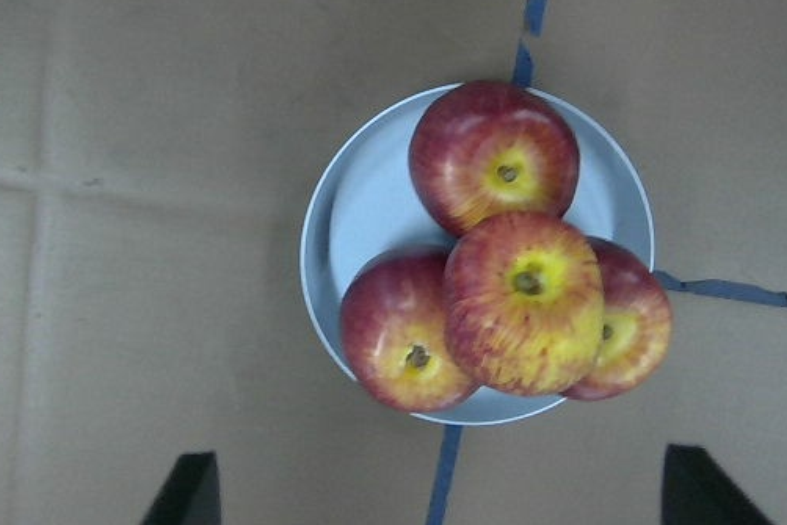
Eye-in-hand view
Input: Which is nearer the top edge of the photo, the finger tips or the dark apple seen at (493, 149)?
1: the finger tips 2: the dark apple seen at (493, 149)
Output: 2: the dark apple seen at (493, 149)
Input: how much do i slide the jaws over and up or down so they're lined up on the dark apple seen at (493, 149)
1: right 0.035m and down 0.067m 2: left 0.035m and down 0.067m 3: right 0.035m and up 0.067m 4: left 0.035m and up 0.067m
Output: 3: right 0.035m and up 0.067m
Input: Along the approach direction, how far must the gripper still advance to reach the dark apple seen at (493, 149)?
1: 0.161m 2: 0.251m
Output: 1: 0.161m
